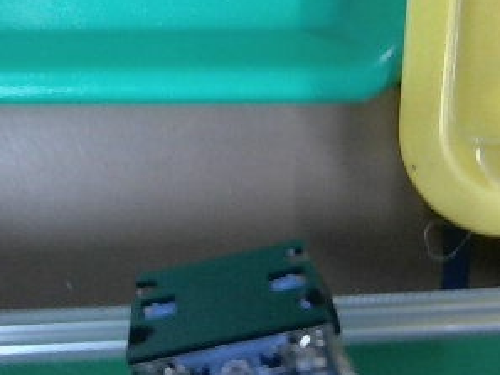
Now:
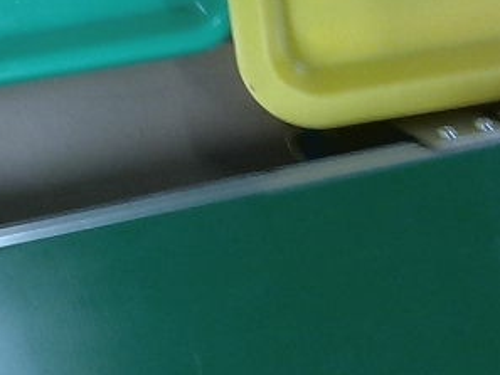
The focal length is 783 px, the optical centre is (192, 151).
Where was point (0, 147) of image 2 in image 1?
[40, 180]
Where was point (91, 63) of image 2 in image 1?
[194, 91]
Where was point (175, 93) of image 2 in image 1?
[292, 144]
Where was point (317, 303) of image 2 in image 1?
out of view
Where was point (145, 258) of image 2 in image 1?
out of view
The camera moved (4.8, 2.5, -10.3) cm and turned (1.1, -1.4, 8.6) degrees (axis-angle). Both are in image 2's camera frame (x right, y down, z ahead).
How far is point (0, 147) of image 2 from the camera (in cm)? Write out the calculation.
Match in image 1: (40, 180)
Lens distortion: small
With the camera's turn undone = (40, 180) rotated by (-1.1, 1.4, -8.6) degrees = (67, 216)
Parallax in y = 216 - 147 = 69 px
Pixels from centre = 216 - 151 = 65 px
Depth = (focal length · move down - pixels from centre · move ahead) / parallax = (783 · 2.5 - 65 · (-10.3)) / 69 = (1957.5 - (-669.5)) / 69 = 2627 / 69 = 38.1 cm
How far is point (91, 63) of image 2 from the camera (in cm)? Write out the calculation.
Match in image 1: (194, 91)
Lens distortion: small
With the camera's turn undone = (194, 91) rotated by (-1.1, 1.4, -8.6) degrees = (205, 105)
Parallax in x = 205 - 91 = 114 px
Pixels from centre = 205 - 192 = 13 px
Depth = (focal length · move right - pixels from centre · move ahead) / parallax = (783 · 4.8 - 13 · (-10.3)) / 114 = (3758.4 - (-133.9)) / 114 = 3892.3 / 114 = 34.1 cm
